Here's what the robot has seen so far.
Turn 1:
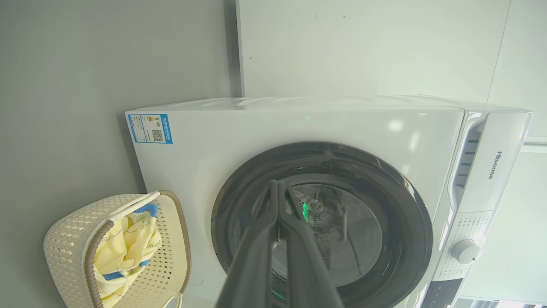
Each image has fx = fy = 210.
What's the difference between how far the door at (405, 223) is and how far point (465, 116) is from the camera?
About 57 mm
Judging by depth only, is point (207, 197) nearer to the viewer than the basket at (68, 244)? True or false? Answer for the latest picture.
False
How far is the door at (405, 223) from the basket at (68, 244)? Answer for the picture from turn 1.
About 556 mm
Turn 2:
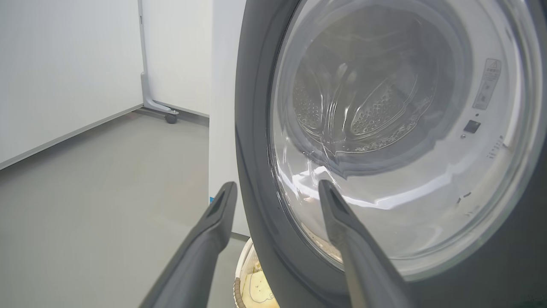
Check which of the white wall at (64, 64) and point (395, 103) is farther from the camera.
The white wall at (64, 64)
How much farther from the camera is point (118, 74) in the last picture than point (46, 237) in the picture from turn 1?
562 mm
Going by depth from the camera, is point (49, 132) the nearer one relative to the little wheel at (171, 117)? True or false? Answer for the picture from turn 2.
True
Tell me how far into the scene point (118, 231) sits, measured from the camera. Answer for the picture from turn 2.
About 543 mm
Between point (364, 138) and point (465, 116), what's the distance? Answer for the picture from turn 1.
About 153 mm
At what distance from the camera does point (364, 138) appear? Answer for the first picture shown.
About 357 mm
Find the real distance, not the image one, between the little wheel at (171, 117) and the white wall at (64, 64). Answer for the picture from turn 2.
About 468 mm
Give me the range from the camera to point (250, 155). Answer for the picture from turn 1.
About 410 mm
